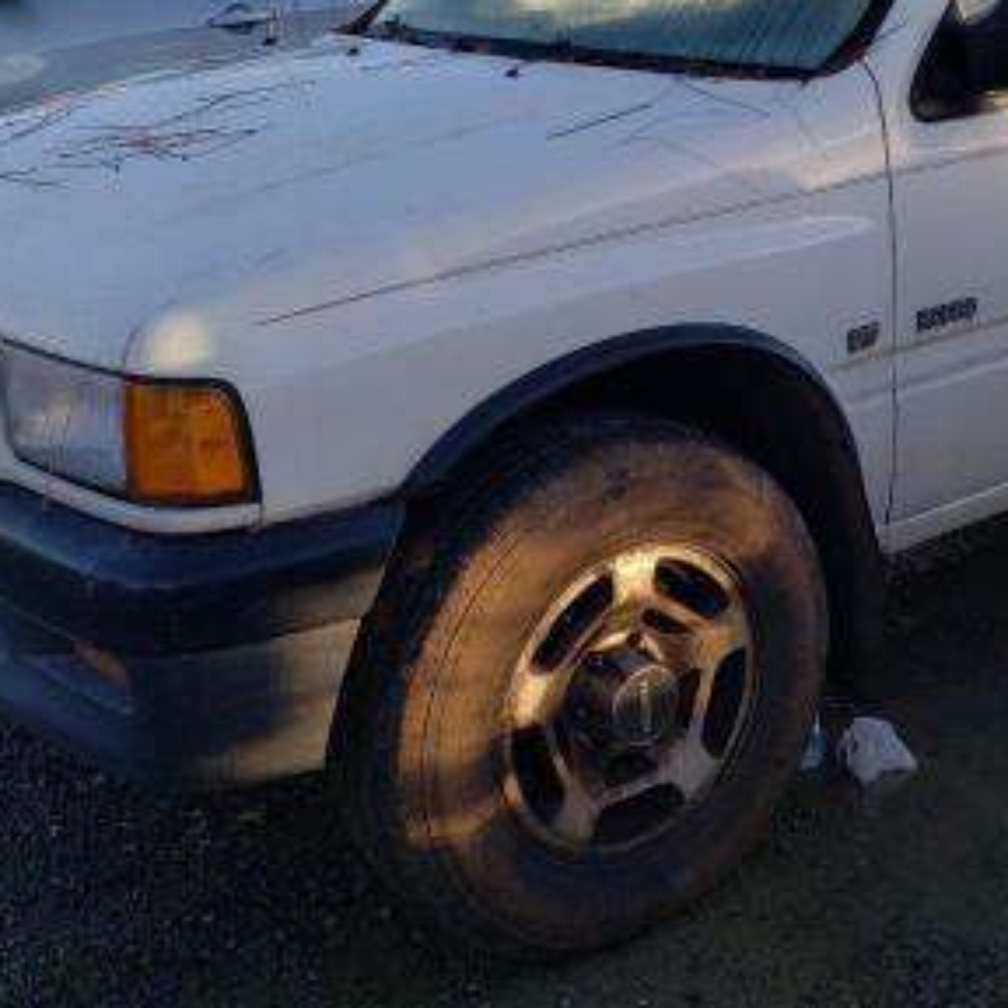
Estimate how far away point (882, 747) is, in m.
3.357
